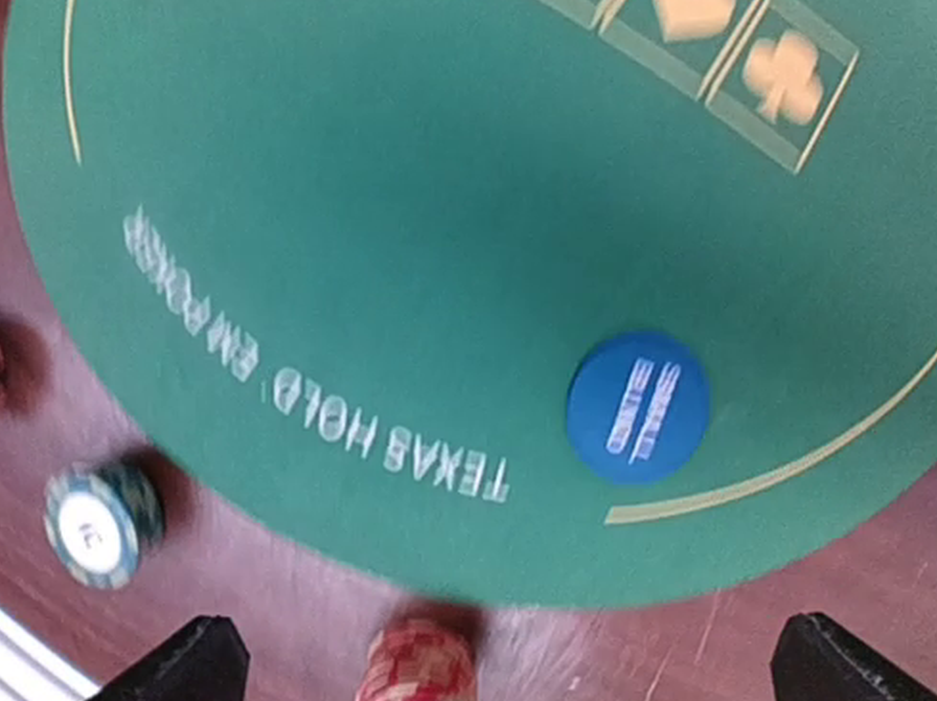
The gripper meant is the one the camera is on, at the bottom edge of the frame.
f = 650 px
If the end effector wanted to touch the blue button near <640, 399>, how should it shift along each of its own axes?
Right: 1.8 in, down: 0.9 in, forward: 4.8 in

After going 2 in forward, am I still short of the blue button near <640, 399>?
Yes

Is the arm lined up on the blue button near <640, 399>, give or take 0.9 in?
No

